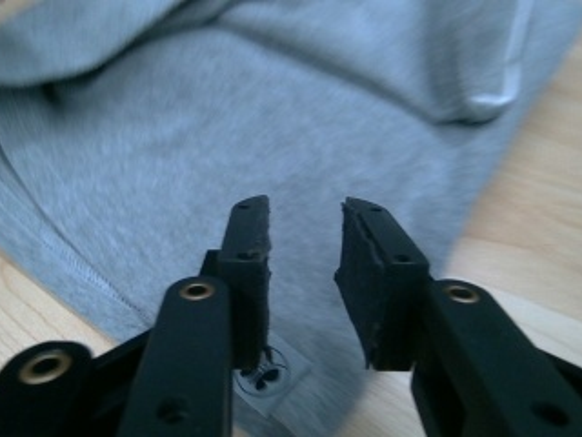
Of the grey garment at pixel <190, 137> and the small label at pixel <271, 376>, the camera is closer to the small label.
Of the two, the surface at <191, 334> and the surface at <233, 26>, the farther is the surface at <233, 26>.
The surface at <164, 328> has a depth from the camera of 62 mm.
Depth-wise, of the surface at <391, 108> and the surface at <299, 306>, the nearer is the surface at <299, 306>.
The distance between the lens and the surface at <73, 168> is 172 mm.
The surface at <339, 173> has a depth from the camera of 166 mm.
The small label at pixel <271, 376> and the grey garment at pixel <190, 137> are 112 mm apart.
